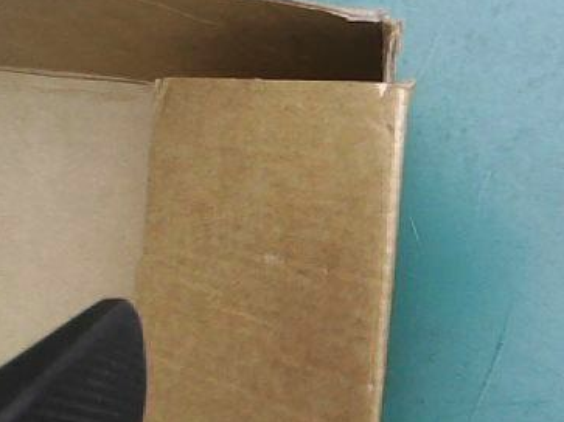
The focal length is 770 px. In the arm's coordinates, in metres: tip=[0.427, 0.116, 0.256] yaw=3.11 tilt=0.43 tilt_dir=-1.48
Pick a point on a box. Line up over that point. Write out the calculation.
Box: pixel (114, 160)
Spot straight below the gripper: (414, 269)
Error right in the picture: about -0.117 m
Error up in the picture: about 0.039 m
Picture right, in the arm's axes = (cos(yaw), sin(yaw)) = (cos(3.11), sin(3.11)) = (-1.000, 0.032)
Picture up, in the arm's axes = (-sin(yaw), cos(yaw)) = (-0.032, -1.000)
Move = error right * picture right + error up * picture up = -0.117 * (-1.000, 0.032) + 0.039 * (-0.032, -1.000) = (0.116, -0.043) m
New position = tip + move = (0.427, 0.116) + (0.116, -0.043) = (0.543, 0.073) m
Distance to move = sqrt(0.116^2 + (-0.043)^2) = 0.124 m
Lined up already (within 0.02 m)? 0.124 >= 0.02, so no
